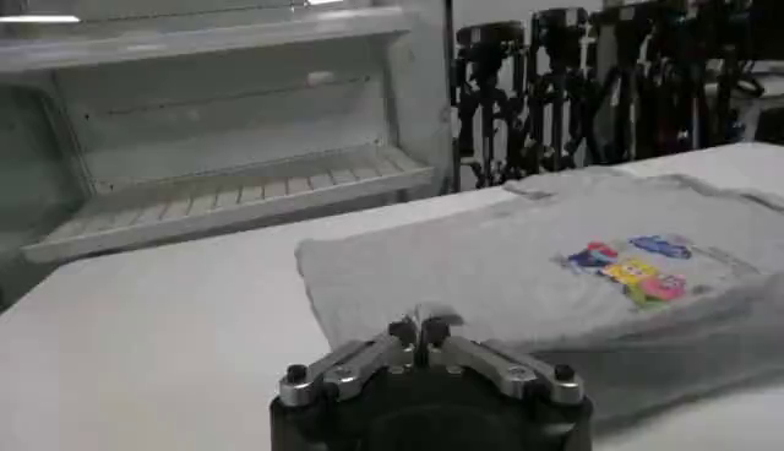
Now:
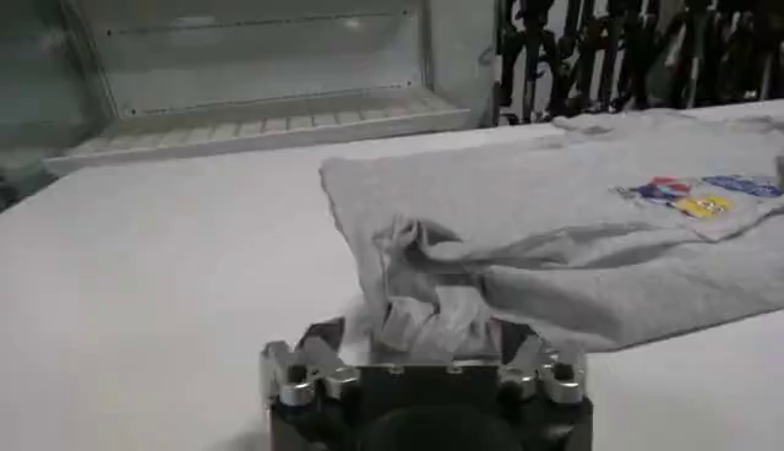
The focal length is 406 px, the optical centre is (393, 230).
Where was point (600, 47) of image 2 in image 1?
[548, 101]
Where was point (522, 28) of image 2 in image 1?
[476, 88]
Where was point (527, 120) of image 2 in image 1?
[488, 170]
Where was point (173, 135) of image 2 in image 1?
[152, 210]
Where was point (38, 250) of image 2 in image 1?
[35, 361]
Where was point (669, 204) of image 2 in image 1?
[600, 271]
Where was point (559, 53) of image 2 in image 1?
[511, 109]
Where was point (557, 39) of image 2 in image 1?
[509, 98]
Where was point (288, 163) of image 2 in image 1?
[265, 246]
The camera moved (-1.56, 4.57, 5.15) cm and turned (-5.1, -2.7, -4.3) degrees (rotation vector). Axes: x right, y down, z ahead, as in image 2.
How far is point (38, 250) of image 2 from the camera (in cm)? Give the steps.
In image 1: (35, 361)
Lens distortion: small
Corrected for the turn = (35, 361) rotated by (5.1, 2.7, 4.3) degrees = (68, 293)
Parallax in y = 293 - 250 = 43 px
Pixels from centre = 293 - 230 = 63 px
Depth = (focal length * move down - pixels from centre * move ahead) / parallax = (406 * 4.57 - 63 * 5.15) / 43 = (1855.42 - 324.45) / 43 = 1530.97 / 43 = 35.6 cm
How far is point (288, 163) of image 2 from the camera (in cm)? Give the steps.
In image 1: (265, 246)
Lens distortion: small
Corrected for the turn = (265, 246) rotated by (5.1, 2.7, 4.3) degrees = (286, 201)
Parallax in y = 201 - 163 = 38 px
Pixels from centre = 201 - 230 = -29 px
Depth = (focal length * move down - pixels from centre * move ahead) / parallax = (406 * 4.57 - (-29) * 5.15) / 38 = (1855.42 - (-149.35)) / 38 = 2004.77 / 38 = 52.8 cm
